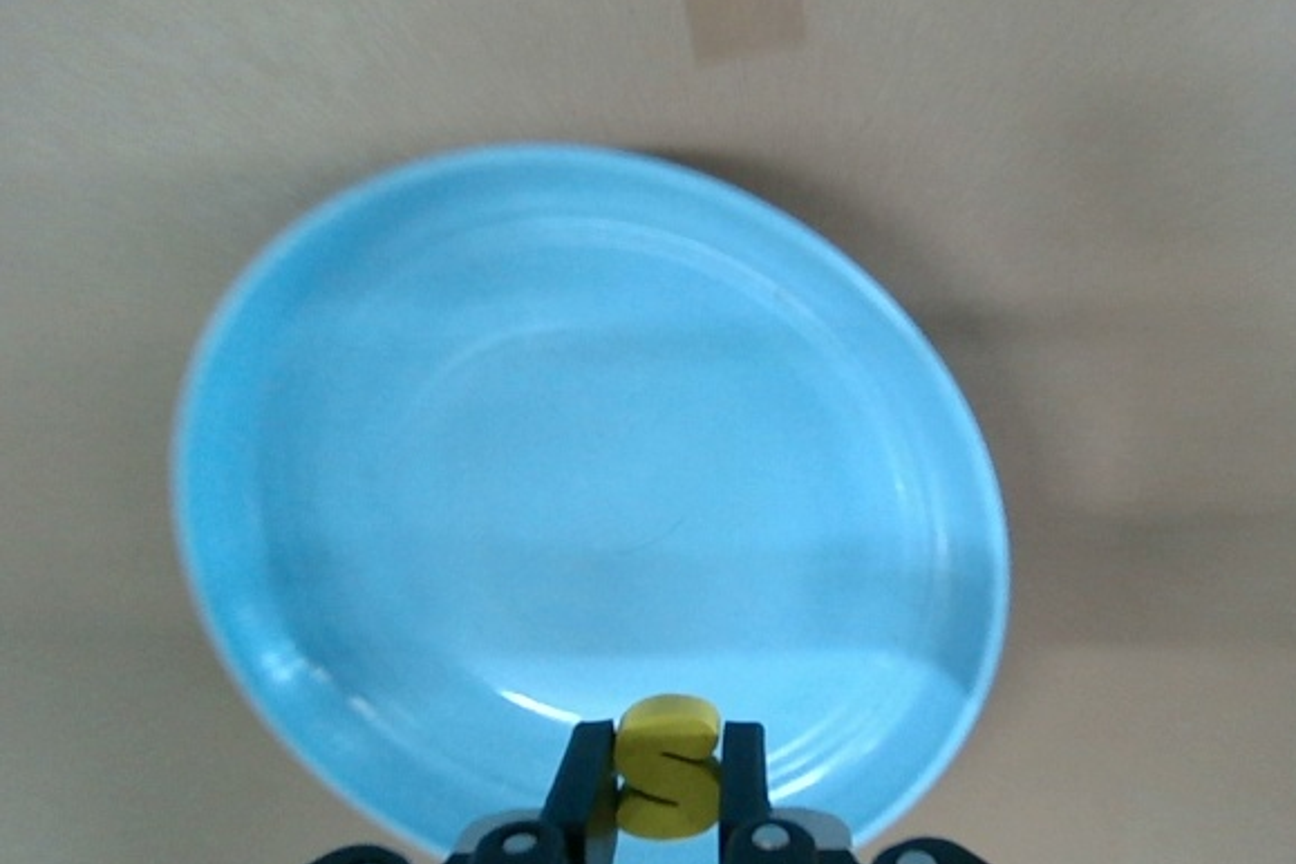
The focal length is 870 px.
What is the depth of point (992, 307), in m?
0.192
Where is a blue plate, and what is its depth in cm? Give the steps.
Position in the image: (553, 439)
Edges: (175, 507), (994, 485)
Span in the image = √((994 − 175)² + (507 − 485)²) = 819 px
Actual span ≈ 19.1 cm
Distance = focal length × actual span ÷ span in the image = 870 × 19.1 ÷ 819 = 20.3 cm
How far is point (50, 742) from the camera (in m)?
0.281
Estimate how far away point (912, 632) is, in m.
0.211
